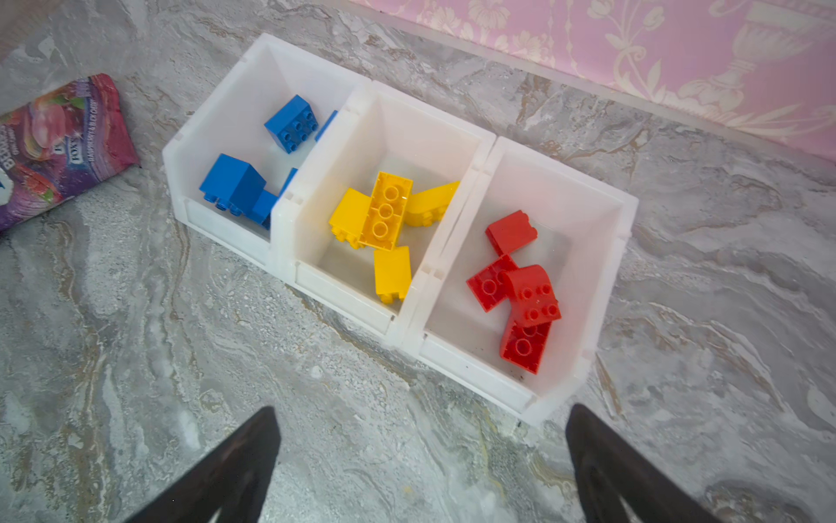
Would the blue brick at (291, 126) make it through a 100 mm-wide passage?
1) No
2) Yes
2)
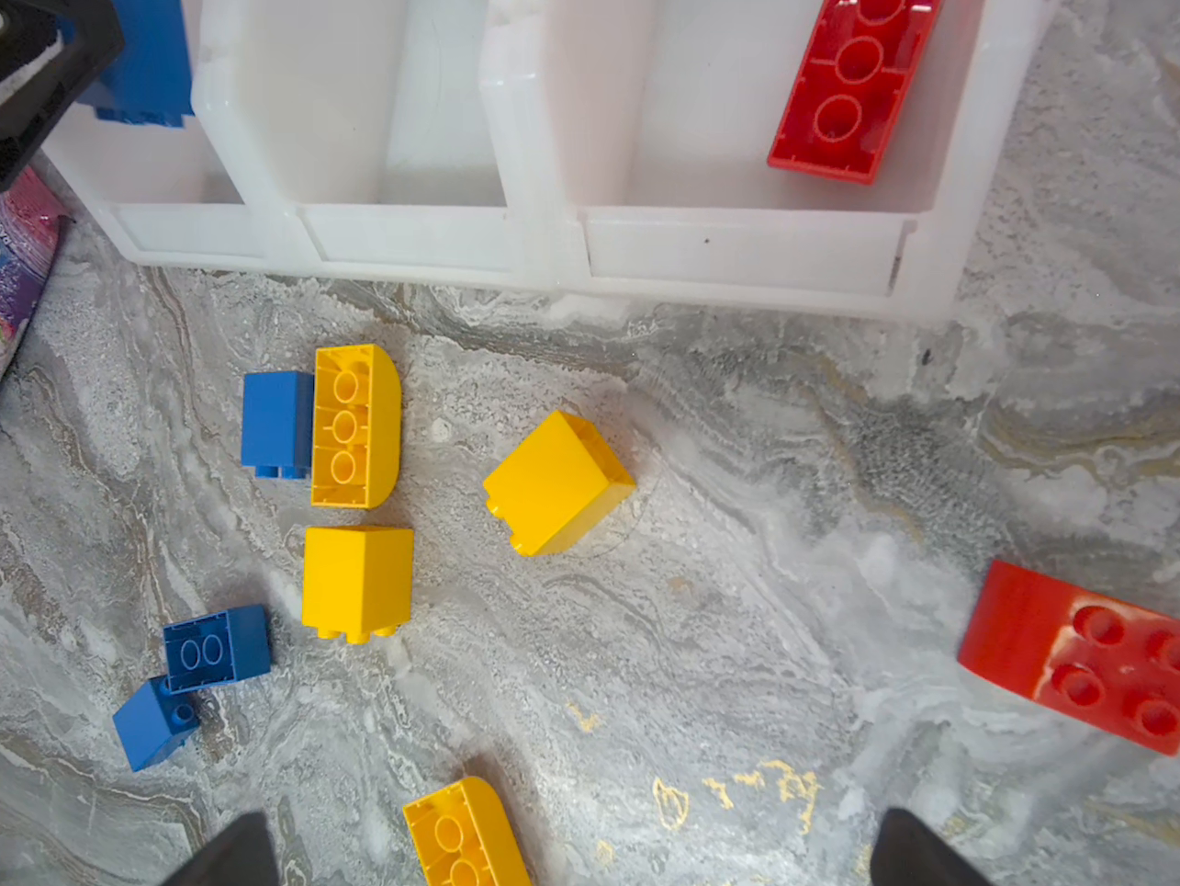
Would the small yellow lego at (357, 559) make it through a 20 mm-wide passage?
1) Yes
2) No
2)
